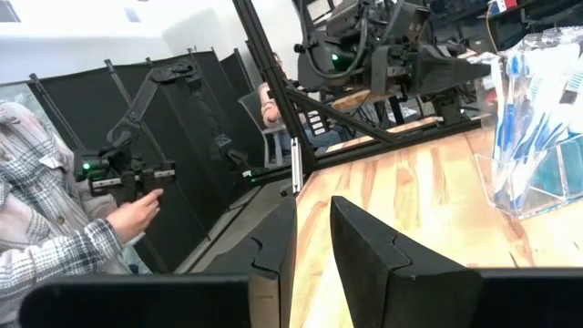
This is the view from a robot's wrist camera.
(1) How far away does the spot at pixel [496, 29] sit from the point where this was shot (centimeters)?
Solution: Around 356.5 cm.
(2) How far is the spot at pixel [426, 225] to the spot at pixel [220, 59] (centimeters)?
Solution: Roughly 357.8 cm in a straight line.
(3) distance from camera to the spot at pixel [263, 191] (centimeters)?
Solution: It's about 362.0 cm away.
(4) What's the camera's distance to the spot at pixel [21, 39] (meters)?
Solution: 2.499 m.
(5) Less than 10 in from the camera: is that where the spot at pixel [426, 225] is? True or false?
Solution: False.
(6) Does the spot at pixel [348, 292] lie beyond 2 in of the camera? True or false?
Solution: True.
